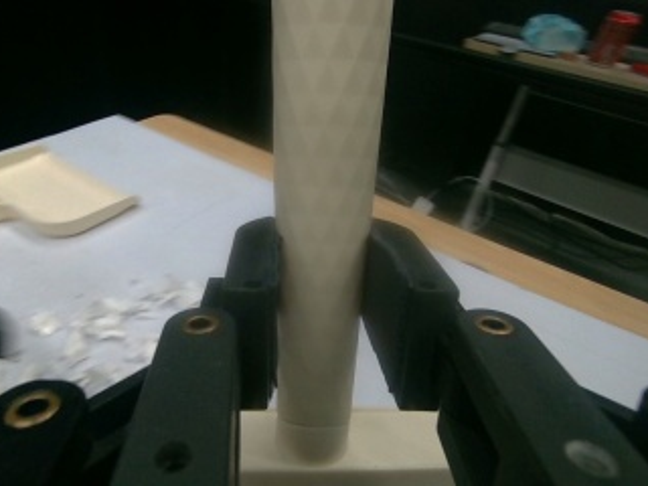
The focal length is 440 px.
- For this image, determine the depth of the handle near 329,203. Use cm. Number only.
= 9.0
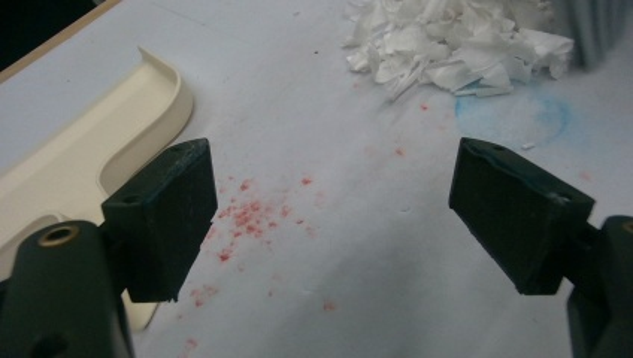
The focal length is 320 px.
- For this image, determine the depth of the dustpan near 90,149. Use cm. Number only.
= 21.2
